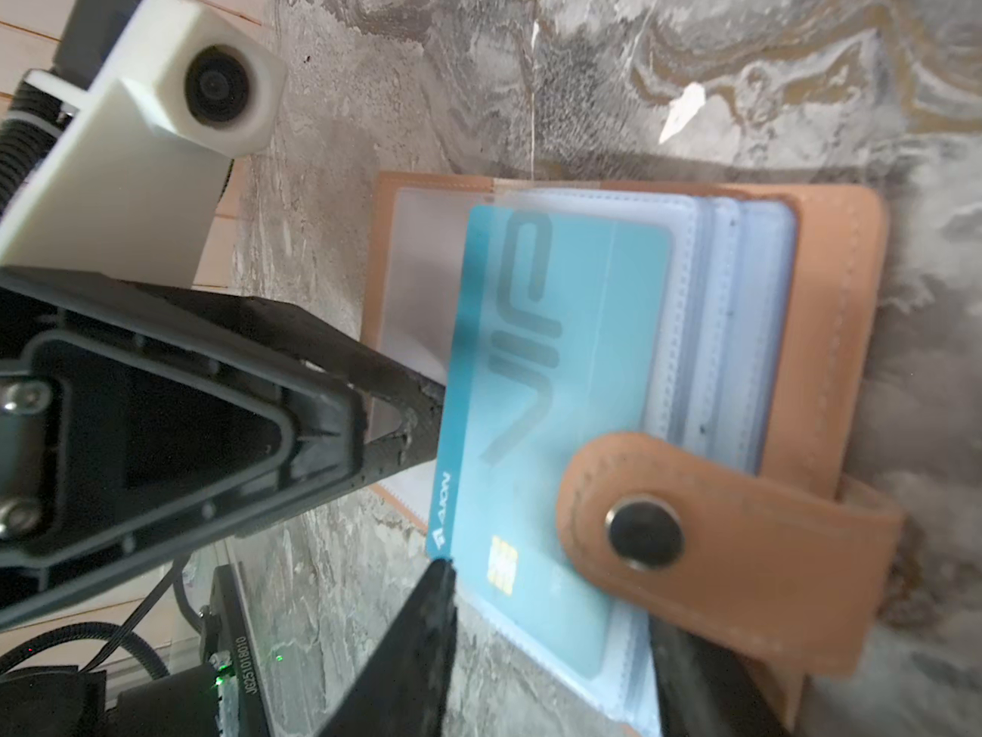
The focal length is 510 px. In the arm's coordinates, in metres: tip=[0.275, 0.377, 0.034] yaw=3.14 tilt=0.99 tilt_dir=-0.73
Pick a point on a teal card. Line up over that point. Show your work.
Teal card: at (566, 338)
Spot straight below the gripper: (565, 585)
Error right in the picture: about 0.000 m
Error up in the picture: about 0.044 m
Picture right, in the arm's axes = (cos(yaw), sin(yaw)) = (cos(3.14), sin(3.14)) = (-1.000, 0.002)
Picture up, in the arm's axes = (-sin(yaw), cos(yaw)) = (-0.002, -1.000)
Move = error right * picture right + error up * picture up = 0.000 * (-1.000, 0.002) + 0.044 * (-0.002, -1.000) = (0.000, -0.044) m
Target = tip + move = (0.275, 0.377) + (0.000, -0.044) = (0.275, 0.333) m
Length of the move = sqrt(0.000^2 + (-0.044)^2) = 0.044 m
Already lined up (within 0.02 m)? 0.044 >= 0.02, so no
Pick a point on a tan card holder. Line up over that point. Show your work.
Tan card holder: at (834, 322)
Spot straight below the gripper: (565, 585)
Error right in the picture: about 0.045 m
Error up in the picture: about 0.045 m
Picture right, in the arm's axes = (cos(yaw), sin(yaw)) = (cos(3.14), sin(3.14)) = (-1.000, 0.002)
Picture up, in the arm's axes = (-sin(yaw), cos(yaw)) = (-0.002, -1.000)
Move = error right * picture right + error up * picture up = 0.045 * (-1.000, 0.002) + 0.045 * (-0.002, -1.000) = (-0.045, -0.045) m
Target = tip + move = (0.275, 0.377) + (-0.045, -0.045) = (0.230, 0.332) m
Length of the move = sqrt((-0.045)^2 + (-0.045)^2) = 0.064 m
Already lined up (within 0.02 m)? 0.064 >= 0.02, so no
